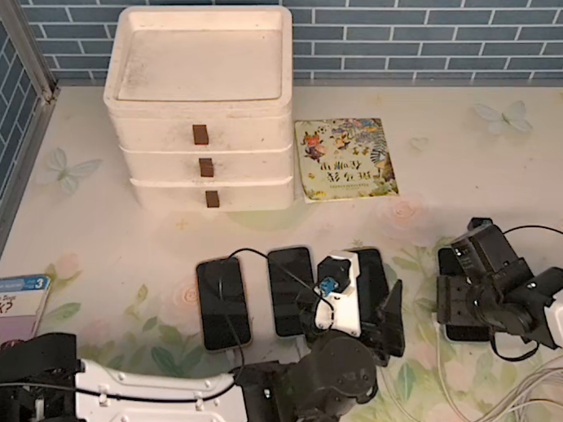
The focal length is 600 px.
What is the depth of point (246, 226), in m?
1.02
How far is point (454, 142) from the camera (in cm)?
114.7
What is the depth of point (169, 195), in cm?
99.5
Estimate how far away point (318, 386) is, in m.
0.55
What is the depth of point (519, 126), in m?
1.18
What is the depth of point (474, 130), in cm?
116.8
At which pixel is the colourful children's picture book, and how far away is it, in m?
(343, 158), 1.112 m
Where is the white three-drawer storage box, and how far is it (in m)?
(199, 100), 0.864 m
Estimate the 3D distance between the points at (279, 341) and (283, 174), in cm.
25.6
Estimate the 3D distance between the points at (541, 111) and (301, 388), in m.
0.84
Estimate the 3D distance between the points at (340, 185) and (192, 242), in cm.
27.4
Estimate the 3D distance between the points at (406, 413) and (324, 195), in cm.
37.1
